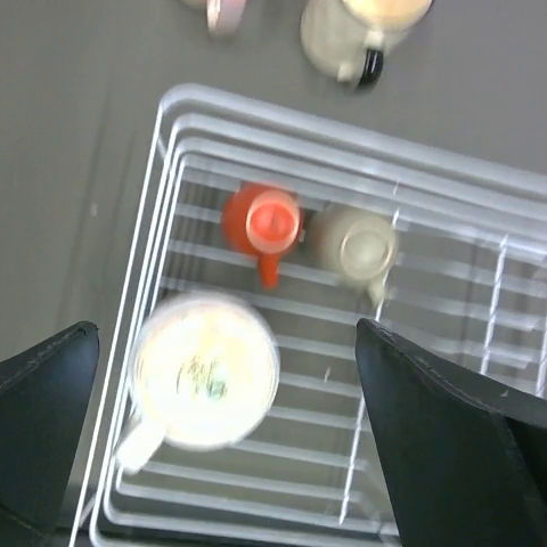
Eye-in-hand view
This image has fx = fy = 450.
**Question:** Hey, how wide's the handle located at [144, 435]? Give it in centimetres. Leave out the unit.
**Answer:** 2.1

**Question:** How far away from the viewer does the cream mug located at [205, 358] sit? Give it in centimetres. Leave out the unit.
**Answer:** 24.9

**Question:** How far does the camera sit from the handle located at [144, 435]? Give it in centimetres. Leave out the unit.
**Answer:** 26.3

